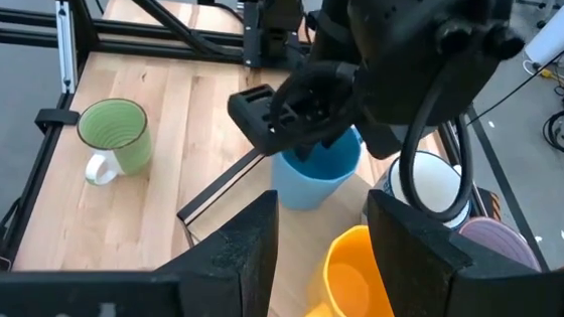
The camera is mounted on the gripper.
Robot, how far are your fingertips from the blue mug at pixel [308, 179]? [millimetres] Leave out the unit.
203

Robot, how far are your fingertips from the orange mug at pixel [345, 291]? [millimetres] Leave out the unit.
278

Robot, how far are your fingertips from the white handle at pixel [98, 179]? [millimetres] Leave out the unit.
440

